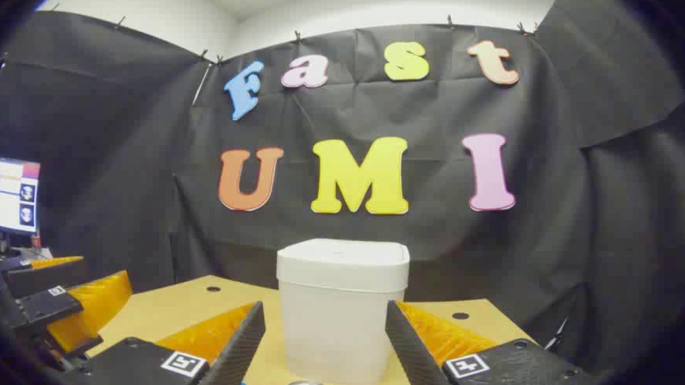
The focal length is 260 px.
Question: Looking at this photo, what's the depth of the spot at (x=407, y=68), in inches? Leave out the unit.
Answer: 35.7

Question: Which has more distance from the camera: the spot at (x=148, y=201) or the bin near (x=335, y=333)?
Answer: spot at (x=148, y=201)

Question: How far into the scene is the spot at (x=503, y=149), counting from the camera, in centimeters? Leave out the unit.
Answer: 73.5

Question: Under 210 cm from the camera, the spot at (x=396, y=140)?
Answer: Yep.

